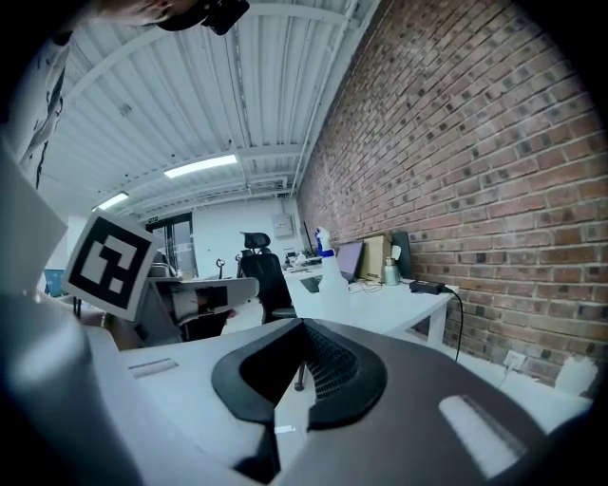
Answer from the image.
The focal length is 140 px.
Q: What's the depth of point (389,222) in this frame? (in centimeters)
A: 88.4 cm
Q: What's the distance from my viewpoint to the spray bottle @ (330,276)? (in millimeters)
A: 366 mm
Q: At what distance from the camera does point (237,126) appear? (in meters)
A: 1.604 m
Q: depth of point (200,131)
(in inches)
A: 56.8 in
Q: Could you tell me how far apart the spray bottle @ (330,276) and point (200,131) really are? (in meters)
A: 2.491 m
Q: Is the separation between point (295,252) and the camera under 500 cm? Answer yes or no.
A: yes
